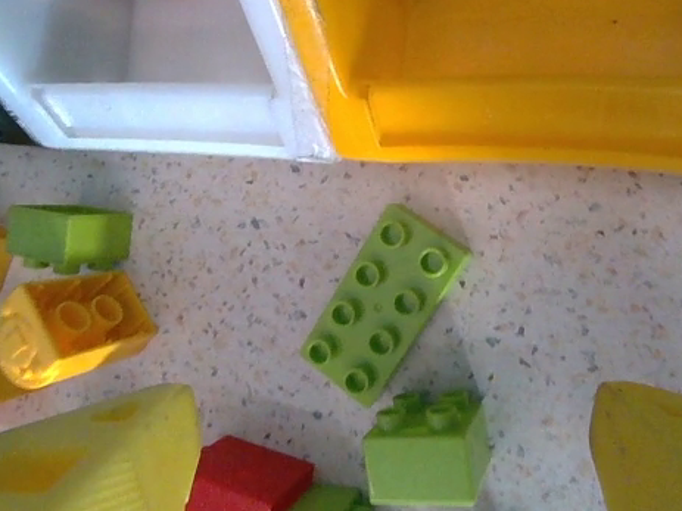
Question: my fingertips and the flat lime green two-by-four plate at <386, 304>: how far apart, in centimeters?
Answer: ~9.8 centimeters.

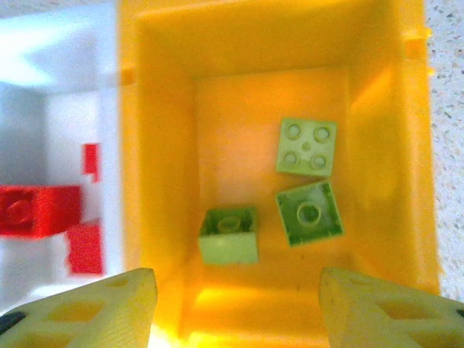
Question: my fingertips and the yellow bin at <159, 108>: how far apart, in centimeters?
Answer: ~9.1 centimeters.

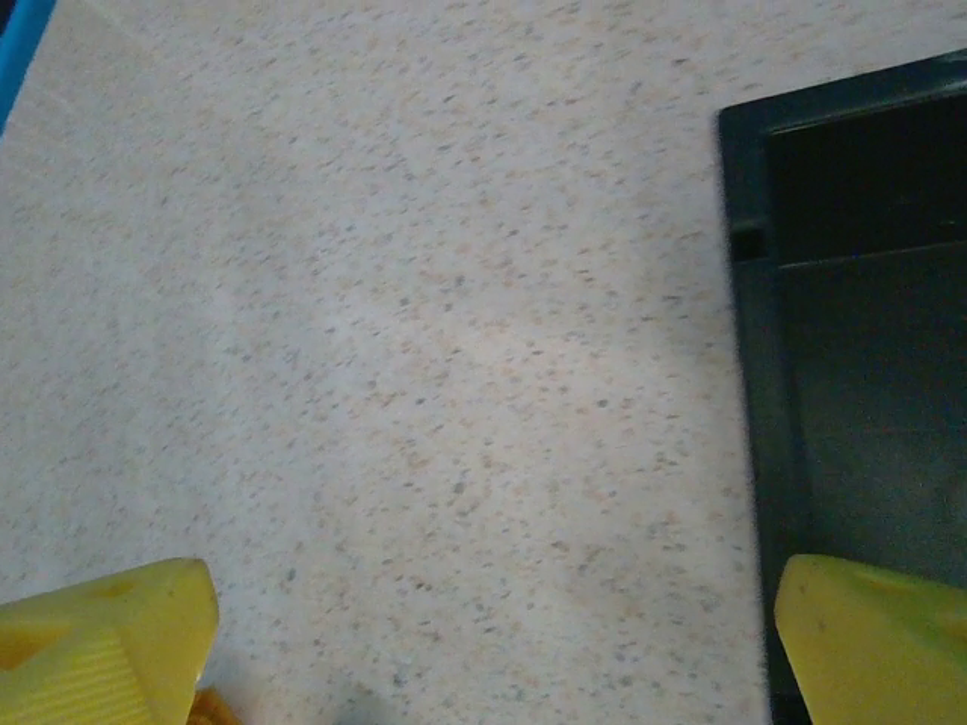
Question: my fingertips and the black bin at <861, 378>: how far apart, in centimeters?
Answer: ~14.3 centimeters.

